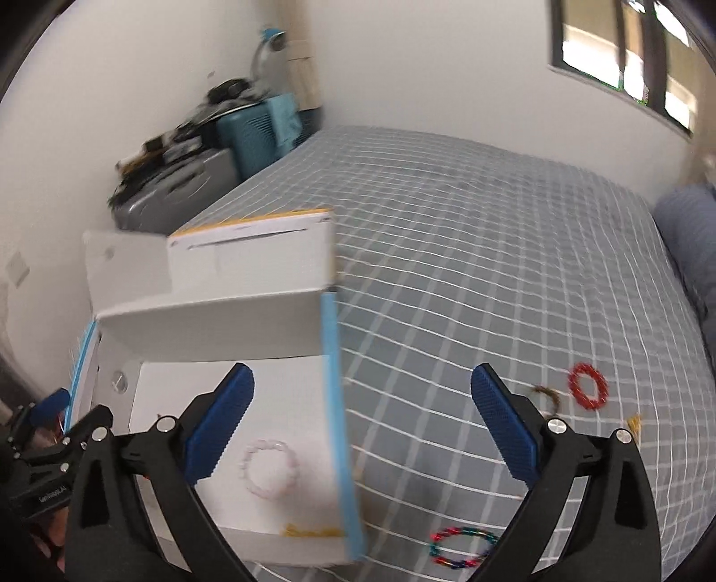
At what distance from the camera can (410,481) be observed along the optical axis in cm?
23.3

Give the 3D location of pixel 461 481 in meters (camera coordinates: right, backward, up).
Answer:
(0.100, -0.225, -0.199)

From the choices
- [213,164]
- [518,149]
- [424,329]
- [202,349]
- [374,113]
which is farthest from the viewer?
[374,113]

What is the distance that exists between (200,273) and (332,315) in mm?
362

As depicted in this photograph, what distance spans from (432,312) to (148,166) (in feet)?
3.157

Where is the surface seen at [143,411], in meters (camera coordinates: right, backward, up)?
(-0.319, -0.270, -0.172)

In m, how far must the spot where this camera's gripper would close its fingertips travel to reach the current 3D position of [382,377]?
0.207

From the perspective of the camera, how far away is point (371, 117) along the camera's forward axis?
103.1 cm

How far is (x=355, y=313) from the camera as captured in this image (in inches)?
15.80

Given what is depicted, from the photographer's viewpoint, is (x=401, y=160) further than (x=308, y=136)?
No

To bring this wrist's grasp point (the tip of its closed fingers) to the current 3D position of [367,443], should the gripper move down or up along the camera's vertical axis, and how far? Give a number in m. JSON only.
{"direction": "down", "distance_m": 0.128}

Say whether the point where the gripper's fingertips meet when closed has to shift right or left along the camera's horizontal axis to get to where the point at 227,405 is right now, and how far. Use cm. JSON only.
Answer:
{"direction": "left", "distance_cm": 4.9}

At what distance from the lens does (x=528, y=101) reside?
0.704 m

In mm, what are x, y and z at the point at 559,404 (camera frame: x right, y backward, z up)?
(247, -266, -145)

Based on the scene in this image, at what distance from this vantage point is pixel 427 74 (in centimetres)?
80.3

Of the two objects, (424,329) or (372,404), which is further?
(424,329)

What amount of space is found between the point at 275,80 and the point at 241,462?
139.9cm

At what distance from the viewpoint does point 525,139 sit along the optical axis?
0.809 meters

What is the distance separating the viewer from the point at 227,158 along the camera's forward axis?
2.610 ft

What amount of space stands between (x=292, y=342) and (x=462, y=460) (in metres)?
0.234

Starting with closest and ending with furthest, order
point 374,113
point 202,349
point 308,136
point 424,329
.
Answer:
point 202,349
point 424,329
point 374,113
point 308,136

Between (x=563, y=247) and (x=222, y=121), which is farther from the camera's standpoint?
(x=222, y=121)

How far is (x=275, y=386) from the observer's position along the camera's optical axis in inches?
12.27

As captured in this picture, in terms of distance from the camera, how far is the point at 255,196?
2.467 feet

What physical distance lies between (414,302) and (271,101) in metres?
0.990

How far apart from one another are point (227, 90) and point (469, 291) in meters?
1.082

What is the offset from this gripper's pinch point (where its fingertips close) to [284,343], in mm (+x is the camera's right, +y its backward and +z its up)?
(-96, -181, -24)
